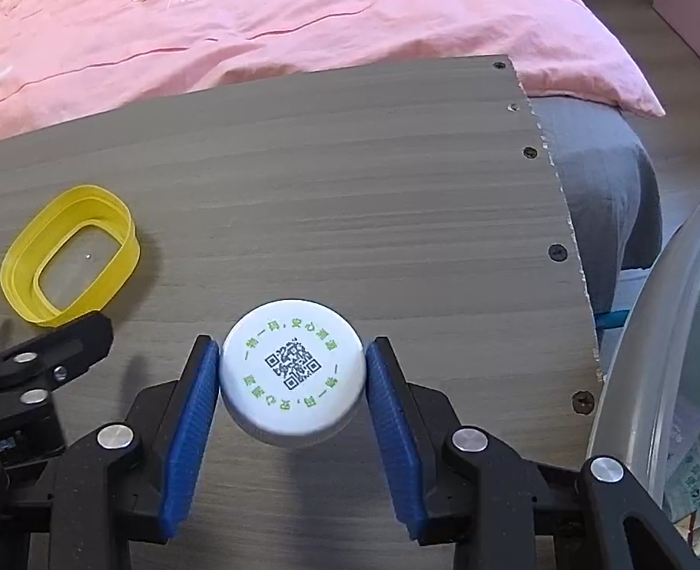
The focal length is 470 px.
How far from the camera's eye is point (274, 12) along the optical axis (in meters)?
0.503

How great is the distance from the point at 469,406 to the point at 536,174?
0.105 metres

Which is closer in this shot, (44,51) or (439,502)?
(439,502)

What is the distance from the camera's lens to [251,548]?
0.426 feet

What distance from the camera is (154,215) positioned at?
21.3 cm

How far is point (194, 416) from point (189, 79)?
0.453 metres

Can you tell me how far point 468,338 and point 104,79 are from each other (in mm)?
525

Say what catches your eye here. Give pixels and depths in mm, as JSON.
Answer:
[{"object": "grey perforated basket", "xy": [669, 270], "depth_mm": 123}, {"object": "yellow lid", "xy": [71, 255], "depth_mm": 208}, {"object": "board", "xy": [331, 216], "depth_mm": 195}, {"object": "round white cap", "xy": [293, 381], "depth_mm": 113}]

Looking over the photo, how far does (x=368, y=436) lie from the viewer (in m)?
0.146

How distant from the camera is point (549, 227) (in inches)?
6.90

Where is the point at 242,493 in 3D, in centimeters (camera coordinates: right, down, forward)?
(-3.3, 6.9, 14.1)

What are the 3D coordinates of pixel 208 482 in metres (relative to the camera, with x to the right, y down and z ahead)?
(-0.045, 0.067, 0.144)

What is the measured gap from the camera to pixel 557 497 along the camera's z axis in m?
0.073

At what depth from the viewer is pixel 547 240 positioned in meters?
0.172

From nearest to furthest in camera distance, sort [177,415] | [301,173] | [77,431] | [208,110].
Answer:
[177,415], [77,431], [301,173], [208,110]

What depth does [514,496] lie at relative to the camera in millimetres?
67

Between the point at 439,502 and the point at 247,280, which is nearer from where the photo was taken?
the point at 439,502
